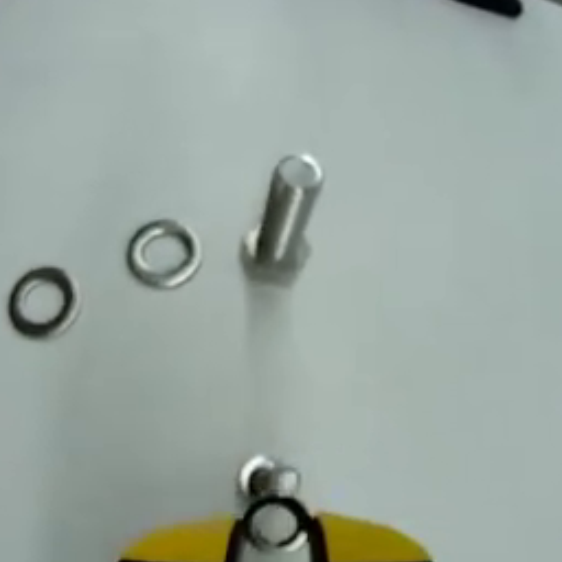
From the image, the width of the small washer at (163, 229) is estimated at 3.5 centimetres.
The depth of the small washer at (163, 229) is 22.1 centimetres.
